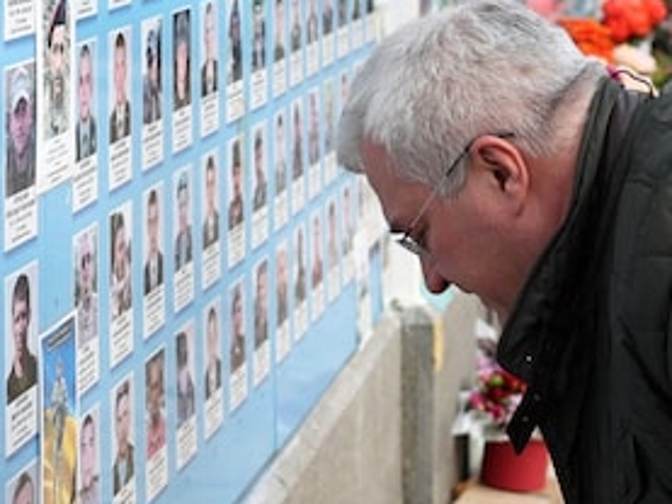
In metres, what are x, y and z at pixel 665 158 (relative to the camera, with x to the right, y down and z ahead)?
(0.30, -0.08, 2.46)

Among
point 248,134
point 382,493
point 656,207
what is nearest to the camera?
point 656,207

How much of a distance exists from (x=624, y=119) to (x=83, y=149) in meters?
1.27

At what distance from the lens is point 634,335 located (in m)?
2.46

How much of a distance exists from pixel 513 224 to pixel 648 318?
0.22 meters

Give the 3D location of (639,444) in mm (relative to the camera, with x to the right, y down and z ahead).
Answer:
(281, 179, 2509)

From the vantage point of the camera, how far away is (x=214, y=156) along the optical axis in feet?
15.1

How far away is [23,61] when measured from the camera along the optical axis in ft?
10.8

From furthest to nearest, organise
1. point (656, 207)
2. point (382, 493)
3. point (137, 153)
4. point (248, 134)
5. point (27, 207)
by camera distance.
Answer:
point (382, 493)
point (248, 134)
point (137, 153)
point (27, 207)
point (656, 207)

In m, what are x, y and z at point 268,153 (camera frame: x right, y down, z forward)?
(-0.13, -0.18, 5.09)

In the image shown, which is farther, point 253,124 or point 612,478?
point 253,124

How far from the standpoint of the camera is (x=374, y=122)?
8.68 feet

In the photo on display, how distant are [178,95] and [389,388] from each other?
89.9 inches

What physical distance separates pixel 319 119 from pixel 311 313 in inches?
16.1

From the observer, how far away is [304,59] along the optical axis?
5422mm

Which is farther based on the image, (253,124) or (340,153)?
(253,124)

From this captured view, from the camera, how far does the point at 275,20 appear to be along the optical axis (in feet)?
16.7

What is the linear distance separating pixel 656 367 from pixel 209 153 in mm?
2167

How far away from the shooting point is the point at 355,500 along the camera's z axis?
587 centimetres

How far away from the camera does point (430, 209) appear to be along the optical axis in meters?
2.63

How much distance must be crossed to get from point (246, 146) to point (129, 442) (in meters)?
1.00

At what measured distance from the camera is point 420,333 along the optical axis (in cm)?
669

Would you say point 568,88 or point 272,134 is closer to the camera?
point 568,88
